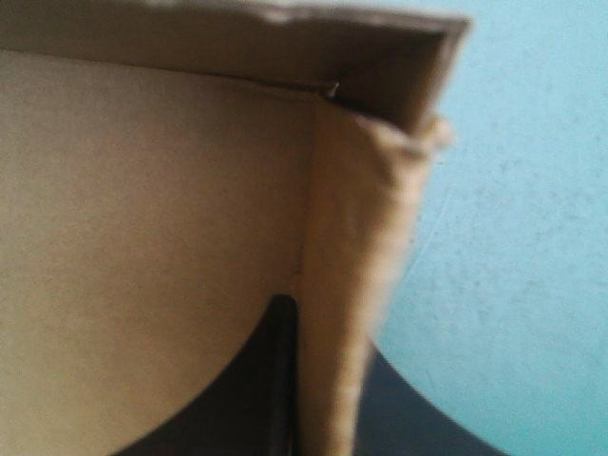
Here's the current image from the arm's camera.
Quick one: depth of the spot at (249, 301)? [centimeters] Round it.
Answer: 16
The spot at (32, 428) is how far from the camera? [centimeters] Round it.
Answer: 16
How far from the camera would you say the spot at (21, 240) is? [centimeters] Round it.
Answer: 15
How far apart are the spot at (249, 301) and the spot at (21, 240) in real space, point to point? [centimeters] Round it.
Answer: 7
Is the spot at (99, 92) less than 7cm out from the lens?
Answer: No.
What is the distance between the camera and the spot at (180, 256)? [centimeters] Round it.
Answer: 15
